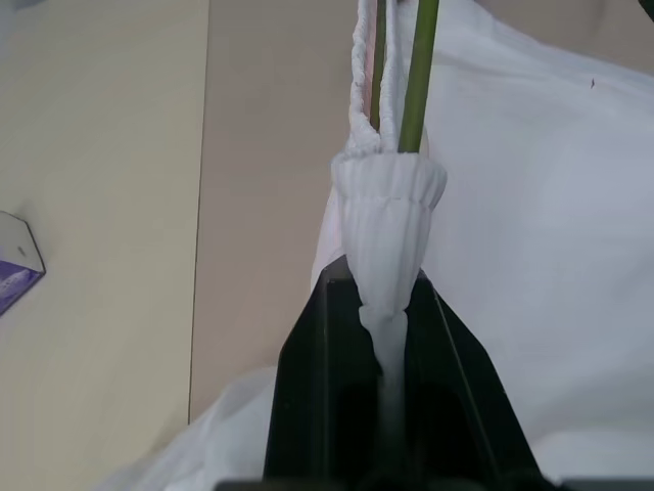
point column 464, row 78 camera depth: 291 millimetres
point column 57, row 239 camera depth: 372 millimetres
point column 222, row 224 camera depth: 305 millimetres
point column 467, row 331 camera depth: 66 millimetres
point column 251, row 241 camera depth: 288 millimetres
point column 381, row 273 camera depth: 64 millimetres
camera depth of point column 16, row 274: 356 millimetres
